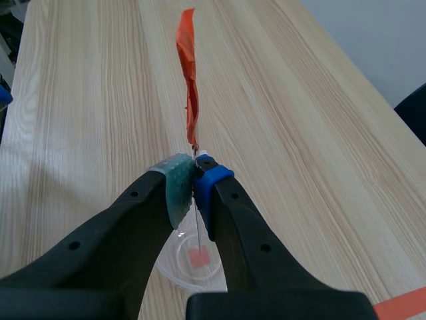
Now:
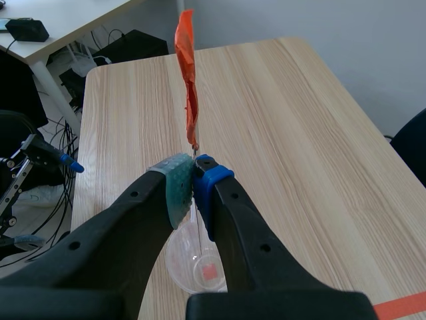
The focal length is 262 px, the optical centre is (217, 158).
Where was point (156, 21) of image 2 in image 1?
out of view
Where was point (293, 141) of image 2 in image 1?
[295, 103]
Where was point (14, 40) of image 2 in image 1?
out of view
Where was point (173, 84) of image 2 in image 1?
[147, 26]
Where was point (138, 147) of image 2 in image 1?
[99, 94]
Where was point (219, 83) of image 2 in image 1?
[204, 32]
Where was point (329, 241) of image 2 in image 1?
[345, 218]
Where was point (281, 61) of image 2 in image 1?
[276, 18]
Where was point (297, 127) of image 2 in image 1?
[298, 87]
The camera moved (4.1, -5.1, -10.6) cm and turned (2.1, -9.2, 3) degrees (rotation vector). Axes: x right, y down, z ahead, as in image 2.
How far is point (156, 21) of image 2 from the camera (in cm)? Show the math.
Match in image 1: out of view, so can't triangulate
Depth by eye ≈ 130.7 cm
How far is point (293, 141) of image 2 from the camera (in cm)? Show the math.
Match in image 1: (295, 103)
Lens distortion: small
Without the rotation = (295, 103) rotated by (-2.1, 9.2, -3) degrees = (340, 104)
Shift in x = 340 - 293 = 47 px
Pixels from centre = 340 - 217 = 123 px
Depth = (focal length * move right - pixels from centre * move ahead) / shift = (262 * 4.1 - 123 * (-10.6)) / 47 = (1074.2 - (-1303.8)) / 47 = 2378 / 47 = 50.6 cm
